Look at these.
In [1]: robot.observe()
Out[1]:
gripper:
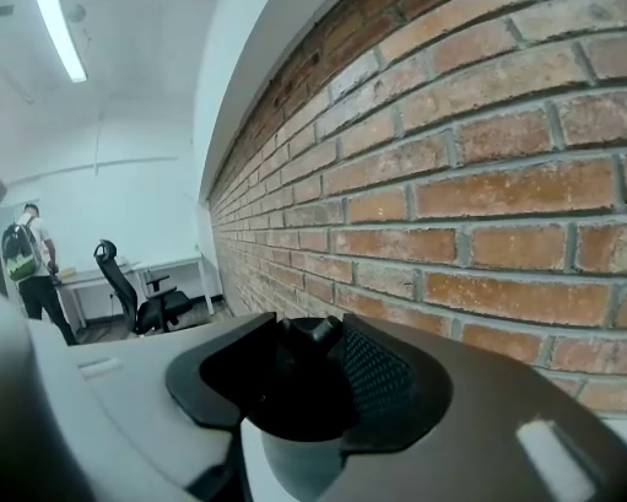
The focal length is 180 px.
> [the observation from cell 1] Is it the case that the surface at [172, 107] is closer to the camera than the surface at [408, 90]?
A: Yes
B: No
B
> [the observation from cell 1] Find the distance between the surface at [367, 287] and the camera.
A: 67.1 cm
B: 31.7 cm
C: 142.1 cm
B
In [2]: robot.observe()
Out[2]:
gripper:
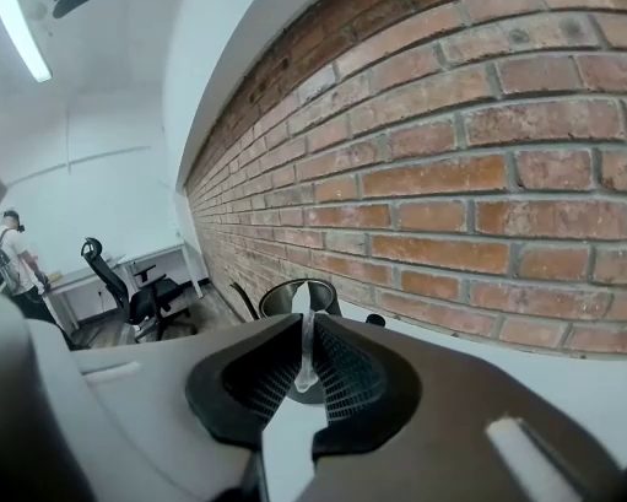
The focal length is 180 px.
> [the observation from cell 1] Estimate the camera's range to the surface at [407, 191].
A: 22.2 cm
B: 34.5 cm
A
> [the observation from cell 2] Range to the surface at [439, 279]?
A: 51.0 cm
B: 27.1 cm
B
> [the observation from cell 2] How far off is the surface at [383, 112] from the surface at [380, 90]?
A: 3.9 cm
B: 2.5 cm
A
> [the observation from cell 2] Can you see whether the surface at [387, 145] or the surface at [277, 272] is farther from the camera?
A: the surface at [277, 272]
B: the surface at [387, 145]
A
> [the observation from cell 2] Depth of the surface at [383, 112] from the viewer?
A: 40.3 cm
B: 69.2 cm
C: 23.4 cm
C
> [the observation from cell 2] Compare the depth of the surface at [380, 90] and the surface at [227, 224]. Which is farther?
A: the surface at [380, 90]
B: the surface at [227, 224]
B
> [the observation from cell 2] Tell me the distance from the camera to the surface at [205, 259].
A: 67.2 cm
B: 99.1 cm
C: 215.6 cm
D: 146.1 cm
C
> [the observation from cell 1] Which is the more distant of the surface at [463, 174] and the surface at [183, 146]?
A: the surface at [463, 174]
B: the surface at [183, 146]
B
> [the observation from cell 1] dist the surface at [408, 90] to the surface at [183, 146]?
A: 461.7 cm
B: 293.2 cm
B
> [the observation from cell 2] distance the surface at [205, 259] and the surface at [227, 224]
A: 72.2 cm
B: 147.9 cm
B
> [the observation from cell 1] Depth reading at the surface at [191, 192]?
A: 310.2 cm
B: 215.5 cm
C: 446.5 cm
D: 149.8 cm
B
